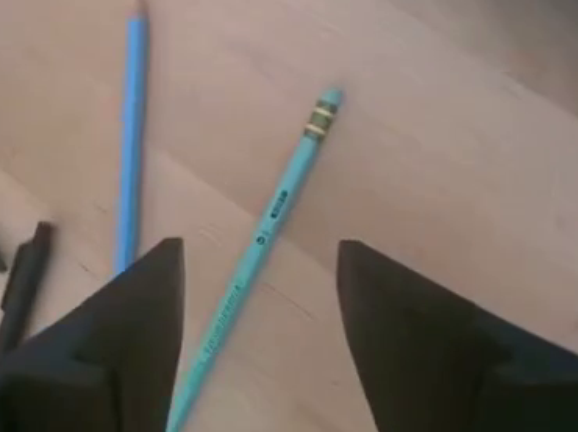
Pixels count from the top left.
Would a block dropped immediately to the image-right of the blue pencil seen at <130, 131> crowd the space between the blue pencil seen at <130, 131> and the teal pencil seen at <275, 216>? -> Yes
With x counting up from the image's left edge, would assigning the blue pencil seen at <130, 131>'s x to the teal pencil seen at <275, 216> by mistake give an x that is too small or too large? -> Too small
